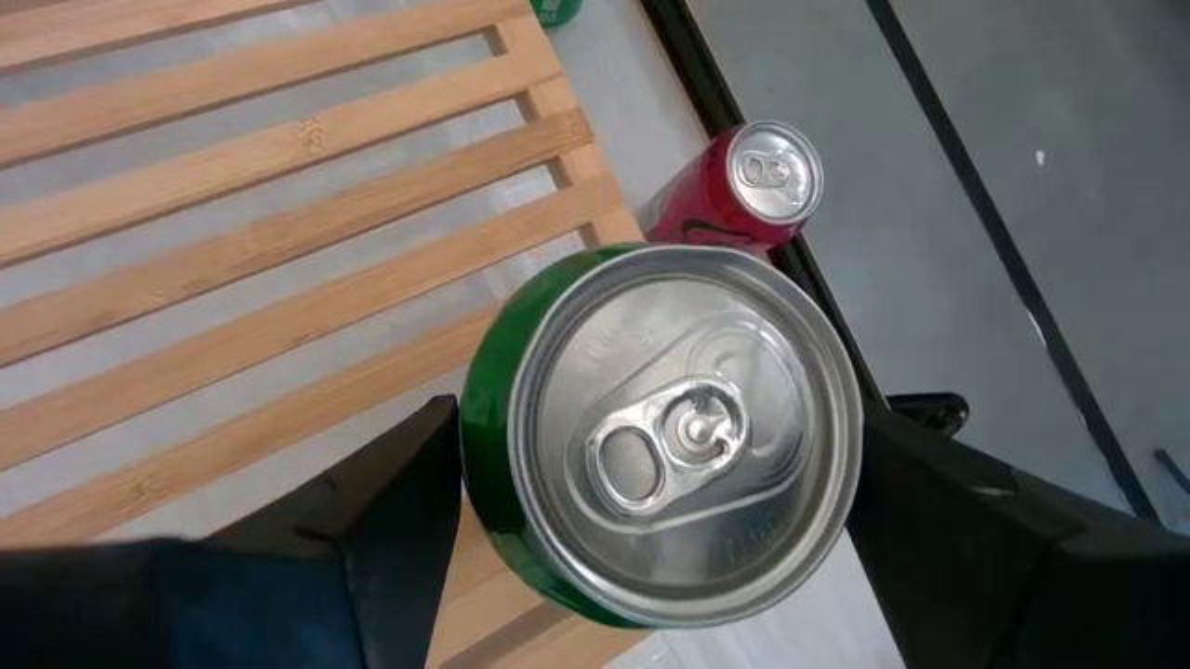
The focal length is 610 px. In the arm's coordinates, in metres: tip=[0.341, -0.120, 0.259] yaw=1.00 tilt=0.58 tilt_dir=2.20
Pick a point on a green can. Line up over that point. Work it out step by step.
Green can: pixel (672, 446)
Where the gripper would land: (652, 437)
Gap right in the image ≈ -0.004 m
Gap up in the image ≈ -0.001 m
Image right, in the arm's axes = (cos(yaw), sin(yaw)) = (cos(1.00), sin(1.00)) = (0.540, 0.841)
Image up, in the arm's axes = (-sin(yaw), cos(yaw)) = (-0.841, 0.540)
Move = gap right × image right + gap up × image up = -0.004 × (0.540, 0.841) + (-0.001) × (-0.841, 0.540) = (-0.001, -0.004) m
New position = tip + move = (0.341, -0.120) + (-0.001, -0.004) = (0.340, -0.124) m
Length of the move = √((-0.001)² + (-0.004)²) = 0.004 m
Lined up before the move (within 0.02 m)? 0.004 < 0.02, so yes
